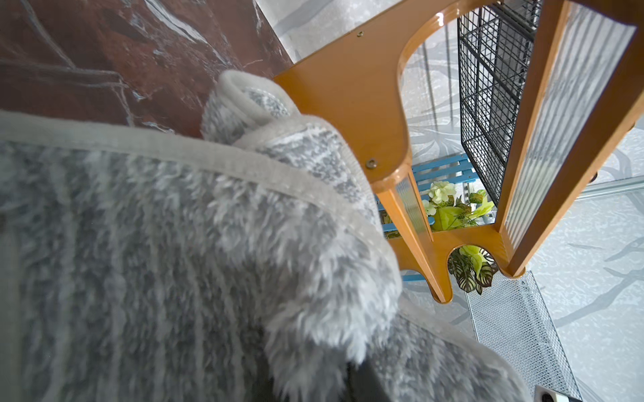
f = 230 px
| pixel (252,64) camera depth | 30.8 cm |
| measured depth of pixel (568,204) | 21.3 cm |
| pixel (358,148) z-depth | 13.1 cm |
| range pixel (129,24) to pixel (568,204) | 40.7 cm |
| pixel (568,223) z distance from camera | 72.8 cm |
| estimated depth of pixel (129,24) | 17.6 cm |
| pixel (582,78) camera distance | 16.0 cm |
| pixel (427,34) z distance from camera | 15.5 cm |
